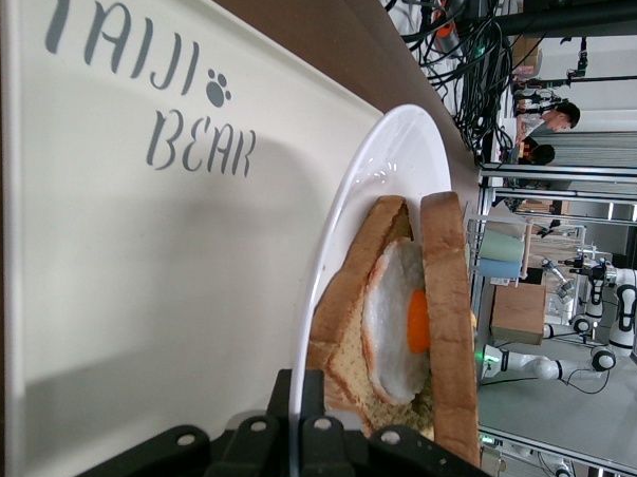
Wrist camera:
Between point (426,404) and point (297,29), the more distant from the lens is point (297,29).
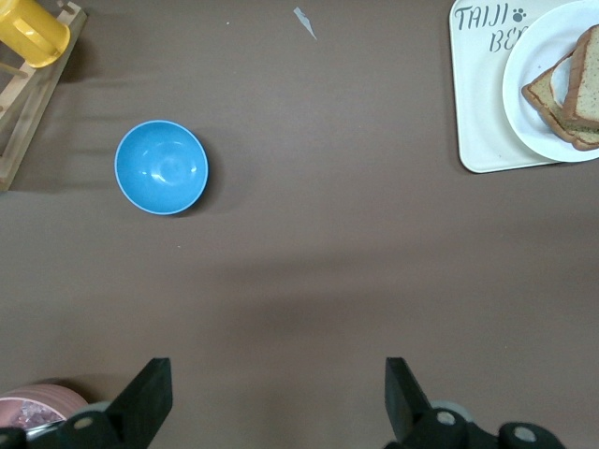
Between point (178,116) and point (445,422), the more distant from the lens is point (178,116).
